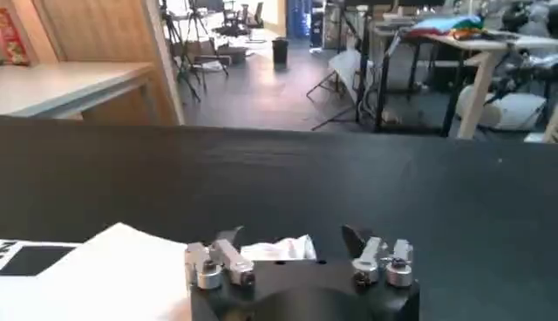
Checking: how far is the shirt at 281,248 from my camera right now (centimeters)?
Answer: ~24.7 cm
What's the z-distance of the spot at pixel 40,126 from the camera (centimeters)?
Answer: ~55.1 cm
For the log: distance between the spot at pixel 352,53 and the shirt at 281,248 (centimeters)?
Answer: ~339.5 cm
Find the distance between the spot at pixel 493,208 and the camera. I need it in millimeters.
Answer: ~291 mm
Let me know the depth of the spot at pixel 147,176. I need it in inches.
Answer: ~14.8 in
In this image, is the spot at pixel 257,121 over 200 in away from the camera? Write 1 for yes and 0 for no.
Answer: 0
